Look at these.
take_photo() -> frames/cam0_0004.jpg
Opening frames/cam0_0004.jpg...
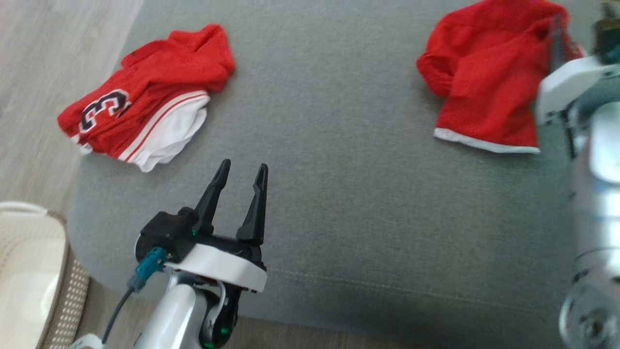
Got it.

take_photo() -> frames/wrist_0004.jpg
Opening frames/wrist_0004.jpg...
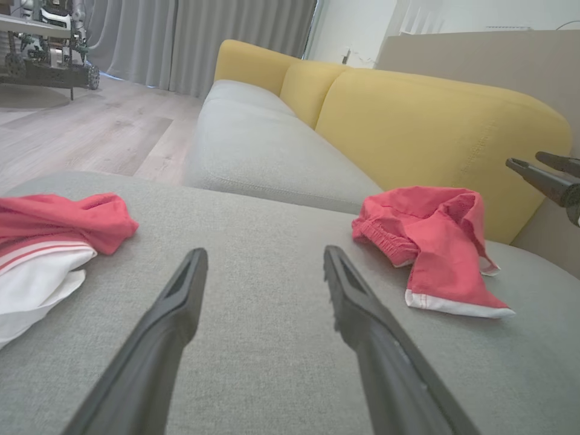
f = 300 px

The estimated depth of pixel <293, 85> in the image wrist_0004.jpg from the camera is 2214mm.
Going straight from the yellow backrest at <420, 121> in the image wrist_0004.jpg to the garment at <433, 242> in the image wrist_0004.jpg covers 620mm.
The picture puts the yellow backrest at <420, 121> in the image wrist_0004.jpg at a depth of 865mm.
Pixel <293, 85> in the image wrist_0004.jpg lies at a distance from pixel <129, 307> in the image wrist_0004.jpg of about 2257mm.
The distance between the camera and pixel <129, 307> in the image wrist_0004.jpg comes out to 236mm.
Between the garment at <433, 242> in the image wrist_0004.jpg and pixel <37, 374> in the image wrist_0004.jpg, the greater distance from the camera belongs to the garment at <433, 242> in the image wrist_0004.jpg.
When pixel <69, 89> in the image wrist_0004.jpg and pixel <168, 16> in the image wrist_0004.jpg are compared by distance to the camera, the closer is pixel <69, 89> in the image wrist_0004.jpg.
